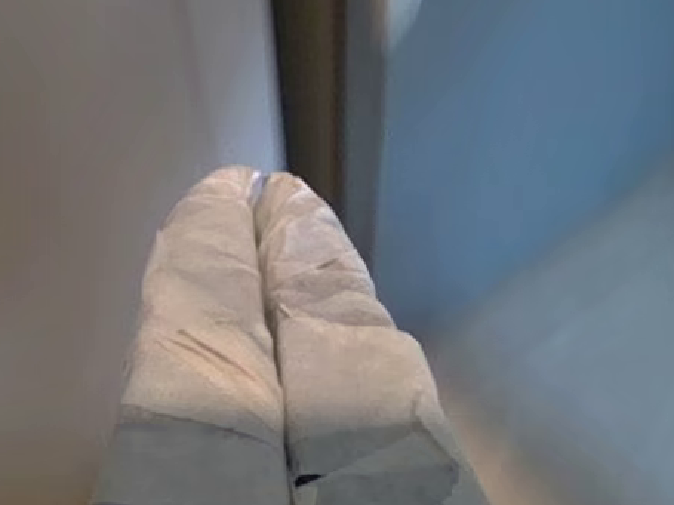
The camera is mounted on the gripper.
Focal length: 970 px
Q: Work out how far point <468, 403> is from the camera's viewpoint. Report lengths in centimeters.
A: about 114.8 cm
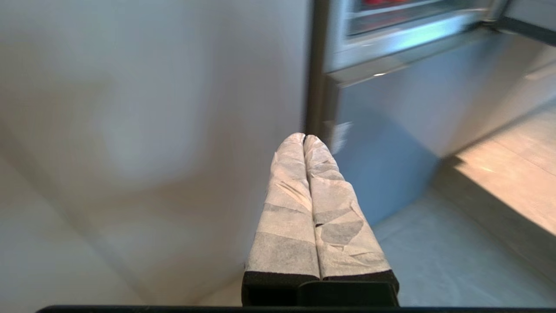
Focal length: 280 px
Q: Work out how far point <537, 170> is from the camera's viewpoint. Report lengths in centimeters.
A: about 144.5 cm
